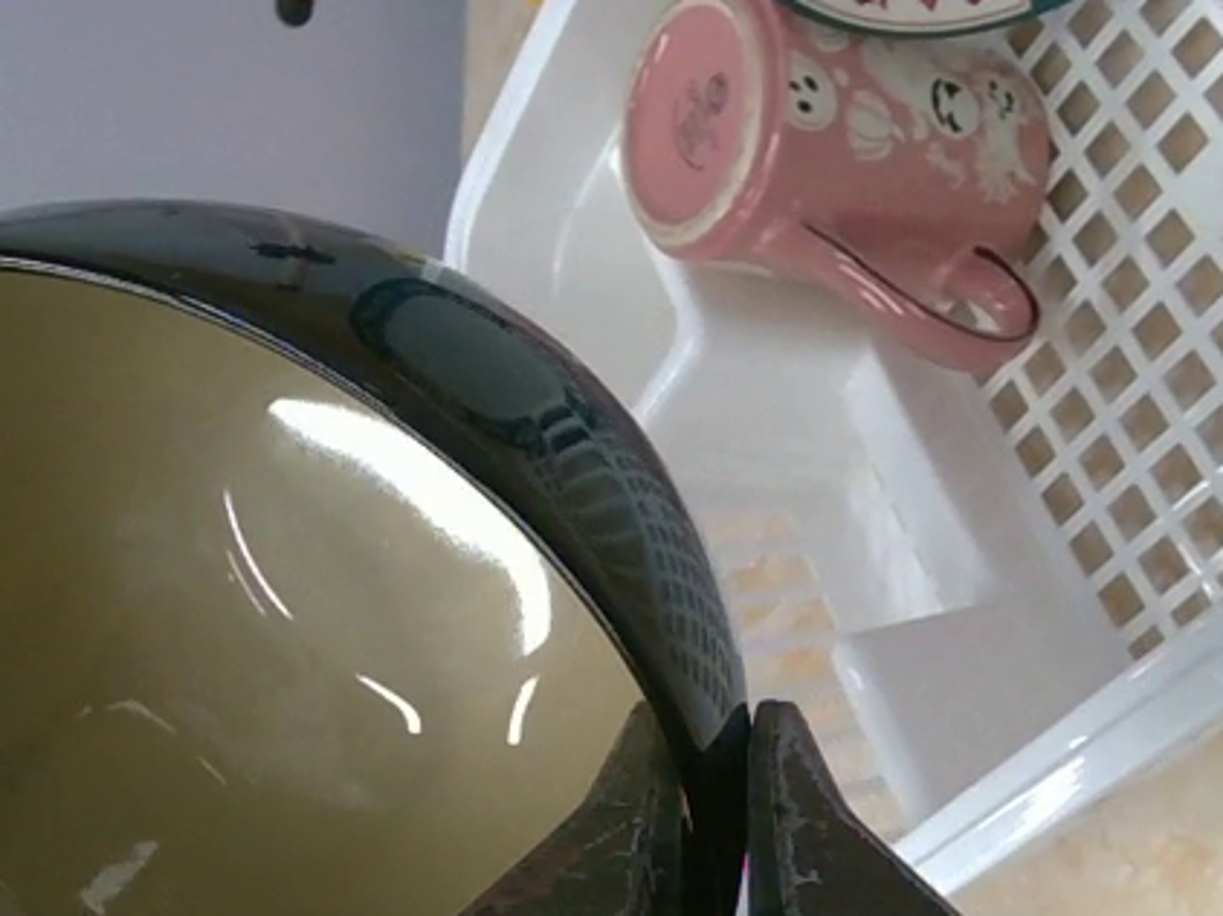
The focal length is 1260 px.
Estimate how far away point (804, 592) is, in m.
0.511
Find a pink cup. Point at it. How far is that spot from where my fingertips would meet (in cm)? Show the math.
Where the fingertips would meet: at (726, 721), depth ≈ 14.9 cm
Pink cup: at (833, 149), depth ≈ 36.1 cm
Forward = object depth - fingertip depth = 36.1 - 14.9 = 21.2 cm
Right of the fingertips ≈ 2.5 cm
Down from the fingertips ≈ -13.5 cm
Distance = √(forward² + right² + down²) = √(21.2² + 2.5² + (-13.5)²) = 25.3 cm
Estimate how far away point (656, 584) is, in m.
0.121
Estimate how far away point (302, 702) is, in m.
0.175
